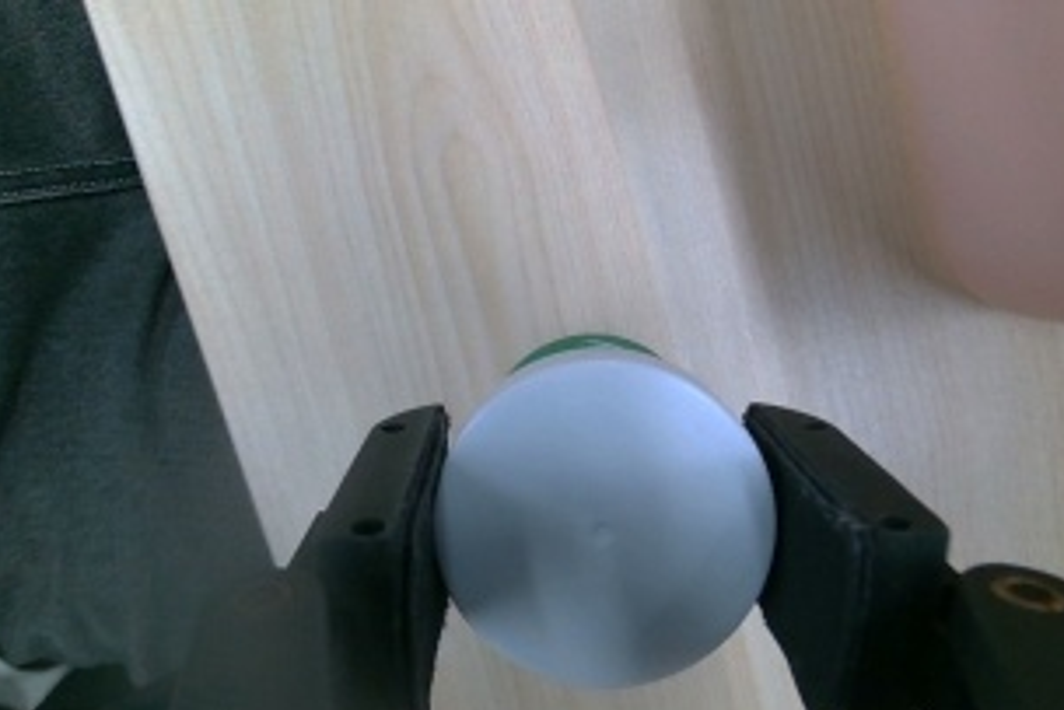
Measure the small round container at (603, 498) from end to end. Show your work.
Physical size: about 3.7 cm
Endpoints: (480, 414), (731, 633)
Size in pixels = sqrt((731 - 480)^2 + (633 - 414)^2) = 333 px
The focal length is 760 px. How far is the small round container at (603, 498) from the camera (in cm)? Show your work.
Depth = focal length * physical size / size in pixels = 760 * 3.7 / 333 = 8.4 cm
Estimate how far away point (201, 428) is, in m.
0.25
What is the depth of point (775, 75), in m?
0.16
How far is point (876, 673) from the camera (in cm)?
7.3
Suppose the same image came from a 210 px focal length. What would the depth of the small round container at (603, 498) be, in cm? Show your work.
Depth = focal length * physical size / size in pixels = 210 * 3.7 / 333 = 2.3 cm
